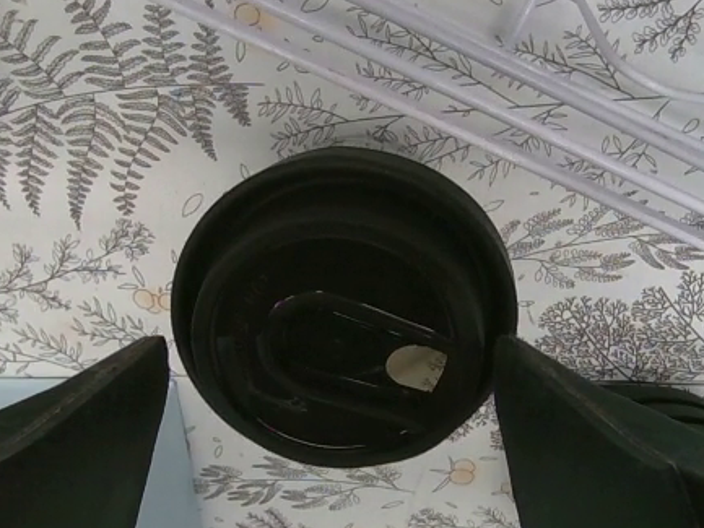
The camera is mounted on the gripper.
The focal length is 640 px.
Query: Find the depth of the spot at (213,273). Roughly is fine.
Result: Roughly 0.15 m.
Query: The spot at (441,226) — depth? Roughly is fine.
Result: Roughly 0.15 m.
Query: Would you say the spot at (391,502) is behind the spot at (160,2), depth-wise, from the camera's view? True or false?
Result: True.
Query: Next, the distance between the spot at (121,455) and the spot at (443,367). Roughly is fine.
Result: Roughly 0.08 m.
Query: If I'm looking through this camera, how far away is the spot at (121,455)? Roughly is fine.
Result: Roughly 0.12 m.
